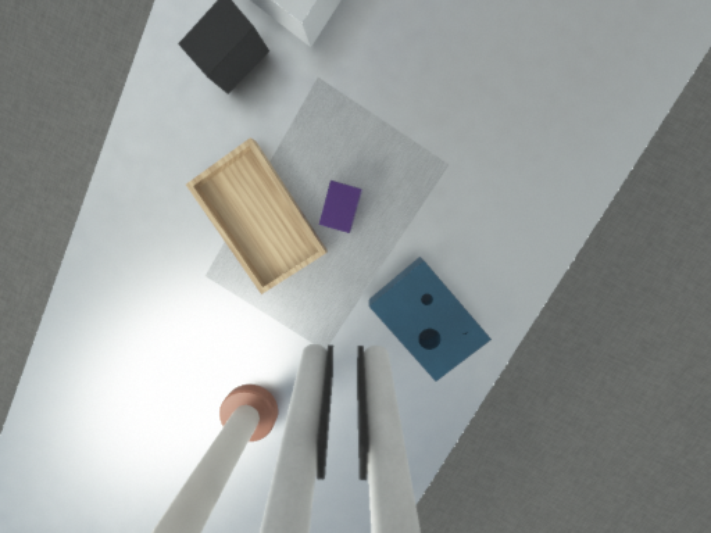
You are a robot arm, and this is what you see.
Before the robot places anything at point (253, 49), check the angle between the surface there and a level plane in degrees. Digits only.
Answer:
90
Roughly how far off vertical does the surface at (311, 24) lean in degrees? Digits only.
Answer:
0
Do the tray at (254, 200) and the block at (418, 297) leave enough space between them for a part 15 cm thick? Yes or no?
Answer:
No
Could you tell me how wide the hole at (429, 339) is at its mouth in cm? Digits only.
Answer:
3
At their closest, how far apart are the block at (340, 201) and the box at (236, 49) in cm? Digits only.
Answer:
19
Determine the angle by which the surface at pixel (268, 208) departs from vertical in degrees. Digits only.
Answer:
90
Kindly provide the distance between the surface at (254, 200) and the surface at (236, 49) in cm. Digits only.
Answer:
18
